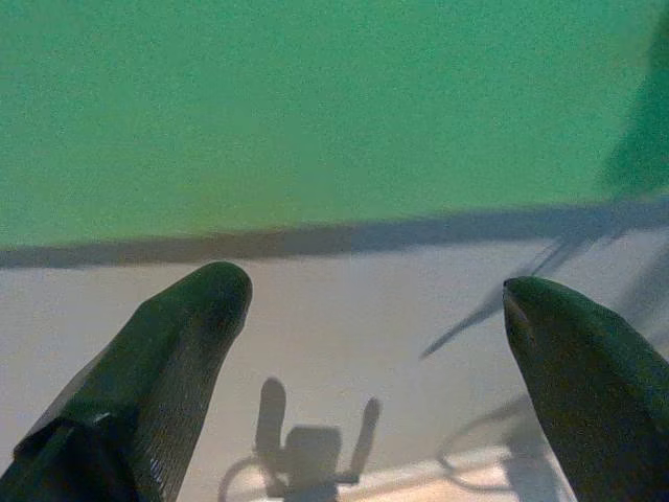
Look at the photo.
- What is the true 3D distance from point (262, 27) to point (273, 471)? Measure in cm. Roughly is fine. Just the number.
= 38
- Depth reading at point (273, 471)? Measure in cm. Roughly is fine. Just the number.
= 37
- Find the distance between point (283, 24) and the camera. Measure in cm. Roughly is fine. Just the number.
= 8
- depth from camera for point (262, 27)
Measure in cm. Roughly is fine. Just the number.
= 8
